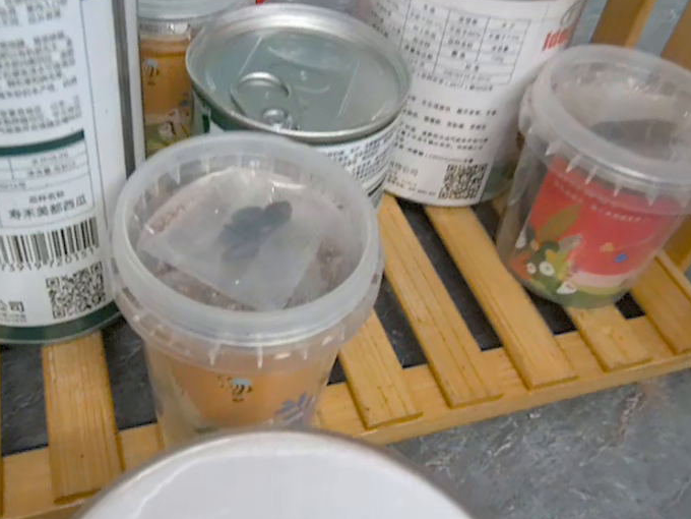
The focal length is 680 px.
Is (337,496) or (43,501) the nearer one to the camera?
(337,496)

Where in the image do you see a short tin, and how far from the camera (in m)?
(298,79), 0.227 m

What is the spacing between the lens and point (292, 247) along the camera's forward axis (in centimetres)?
17.1

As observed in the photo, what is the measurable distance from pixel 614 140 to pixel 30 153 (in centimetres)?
17.5

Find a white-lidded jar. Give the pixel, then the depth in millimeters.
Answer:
(477, 11), 230 millimeters

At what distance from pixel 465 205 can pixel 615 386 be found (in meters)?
0.087

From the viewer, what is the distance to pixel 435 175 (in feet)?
0.904

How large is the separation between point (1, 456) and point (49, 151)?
85mm

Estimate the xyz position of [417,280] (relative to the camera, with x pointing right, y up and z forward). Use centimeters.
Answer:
(2.6, -0.8, 26.2)

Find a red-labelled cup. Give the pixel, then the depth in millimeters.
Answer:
(626, 158), 211 millimeters

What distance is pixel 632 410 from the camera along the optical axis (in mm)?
263

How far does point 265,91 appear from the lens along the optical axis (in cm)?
21.9

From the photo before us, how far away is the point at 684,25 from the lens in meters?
0.272

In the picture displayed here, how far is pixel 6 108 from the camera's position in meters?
0.151

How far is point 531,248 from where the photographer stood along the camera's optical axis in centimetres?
25.5

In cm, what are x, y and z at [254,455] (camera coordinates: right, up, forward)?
(-1.6, -3.1, 11.3)

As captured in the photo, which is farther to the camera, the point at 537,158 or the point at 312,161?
the point at 537,158

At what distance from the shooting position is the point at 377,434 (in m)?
0.216

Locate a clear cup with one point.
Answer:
[247, 253]

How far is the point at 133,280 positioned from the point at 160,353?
2.3 centimetres

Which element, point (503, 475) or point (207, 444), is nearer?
point (207, 444)
